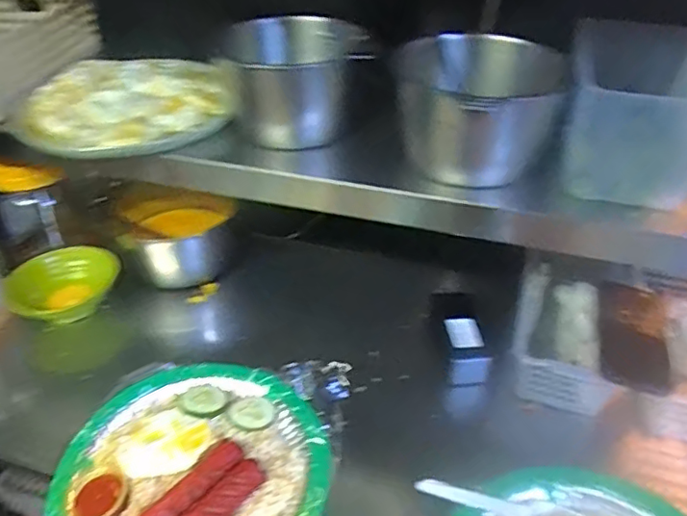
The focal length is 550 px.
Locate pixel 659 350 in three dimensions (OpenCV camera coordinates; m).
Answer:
(0.382, 0.112, 0.671)

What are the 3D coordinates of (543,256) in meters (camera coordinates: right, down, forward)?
(0.295, -0.002, 0.818)

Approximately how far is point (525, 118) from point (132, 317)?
613 millimetres

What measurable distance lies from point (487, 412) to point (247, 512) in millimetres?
345

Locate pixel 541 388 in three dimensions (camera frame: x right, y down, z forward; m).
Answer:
(0.240, 0.158, 0.674)

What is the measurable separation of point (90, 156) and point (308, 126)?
8.74 inches

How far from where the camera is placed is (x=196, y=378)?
0.612m

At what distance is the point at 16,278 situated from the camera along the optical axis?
813 mm

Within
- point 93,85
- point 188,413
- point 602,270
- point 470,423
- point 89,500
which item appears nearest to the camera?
point 89,500

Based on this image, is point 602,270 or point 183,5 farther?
point 602,270

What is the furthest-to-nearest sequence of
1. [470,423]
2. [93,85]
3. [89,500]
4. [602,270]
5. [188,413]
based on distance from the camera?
[602,270] > [470,423] > [93,85] > [188,413] > [89,500]

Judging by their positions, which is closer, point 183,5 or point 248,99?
point 248,99

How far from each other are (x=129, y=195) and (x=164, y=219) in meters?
0.100

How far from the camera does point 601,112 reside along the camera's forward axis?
495mm

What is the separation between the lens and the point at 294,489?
20.51 inches

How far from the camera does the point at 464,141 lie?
0.529 metres

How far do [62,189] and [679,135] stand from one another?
771mm

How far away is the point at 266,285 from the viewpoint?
2.913 ft

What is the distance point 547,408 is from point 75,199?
715 millimetres

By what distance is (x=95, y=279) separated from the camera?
2.711 ft

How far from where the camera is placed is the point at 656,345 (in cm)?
67.4

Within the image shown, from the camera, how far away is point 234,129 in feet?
2.032

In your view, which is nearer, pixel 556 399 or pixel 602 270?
pixel 556 399
